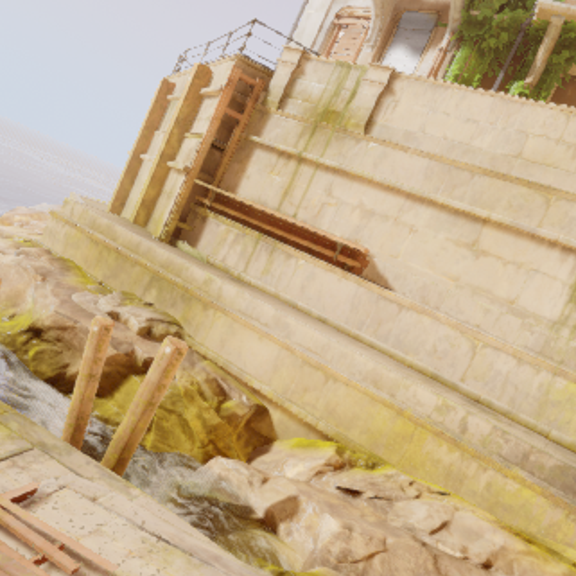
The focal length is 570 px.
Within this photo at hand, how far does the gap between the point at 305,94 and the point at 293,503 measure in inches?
376

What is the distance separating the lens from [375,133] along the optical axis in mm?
13322

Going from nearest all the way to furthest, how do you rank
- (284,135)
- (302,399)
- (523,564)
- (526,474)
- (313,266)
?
(523,564)
(526,474)
(302,399)
(313,266)
(284,135)

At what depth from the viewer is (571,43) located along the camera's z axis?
16.1m

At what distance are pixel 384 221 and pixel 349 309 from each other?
2039 mm

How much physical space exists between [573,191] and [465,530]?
6531 millimetres

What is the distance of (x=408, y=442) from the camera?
33.1 ft

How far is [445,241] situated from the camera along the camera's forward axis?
40.5 ft

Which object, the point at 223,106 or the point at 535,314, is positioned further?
the point at 223,106

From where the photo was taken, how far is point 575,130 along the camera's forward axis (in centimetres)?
1175

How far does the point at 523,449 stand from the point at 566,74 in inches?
447

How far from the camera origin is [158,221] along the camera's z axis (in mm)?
15087

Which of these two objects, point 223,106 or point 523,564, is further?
point 223,106

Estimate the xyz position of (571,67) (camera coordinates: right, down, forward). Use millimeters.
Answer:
(7170, -5814, 16520)

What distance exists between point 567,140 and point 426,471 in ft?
21.9

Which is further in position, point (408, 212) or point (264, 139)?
point (264, 139)

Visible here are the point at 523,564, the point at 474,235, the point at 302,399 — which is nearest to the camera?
the point at 523,564

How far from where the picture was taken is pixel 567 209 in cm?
1154

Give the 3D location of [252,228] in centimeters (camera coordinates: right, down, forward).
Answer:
(-96, -146, 1394)

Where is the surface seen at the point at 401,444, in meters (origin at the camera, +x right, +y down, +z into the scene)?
(1.76, 2.57, 10.13)

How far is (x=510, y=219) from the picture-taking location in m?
11.8

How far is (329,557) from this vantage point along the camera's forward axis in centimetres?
817

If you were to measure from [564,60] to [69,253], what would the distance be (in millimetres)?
13815
